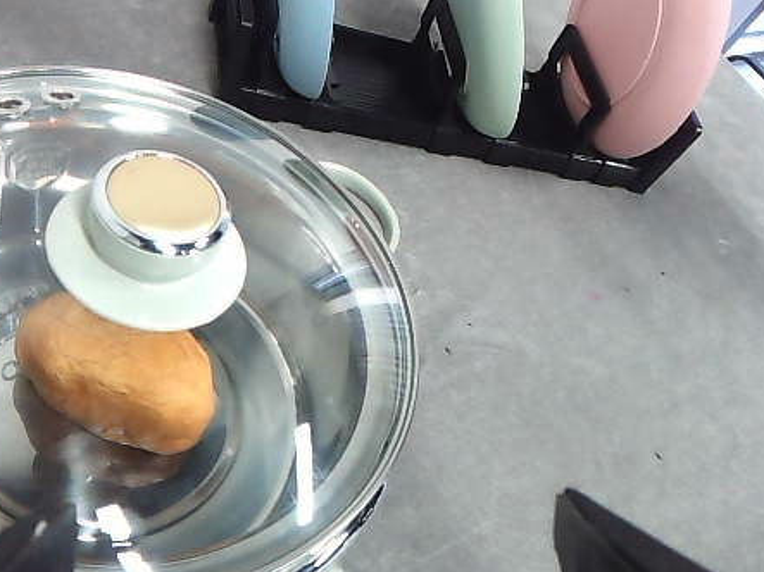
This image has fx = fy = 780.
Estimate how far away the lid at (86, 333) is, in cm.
36.4
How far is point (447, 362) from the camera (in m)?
0.537
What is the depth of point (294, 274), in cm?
39.9
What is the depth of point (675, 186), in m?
0.762
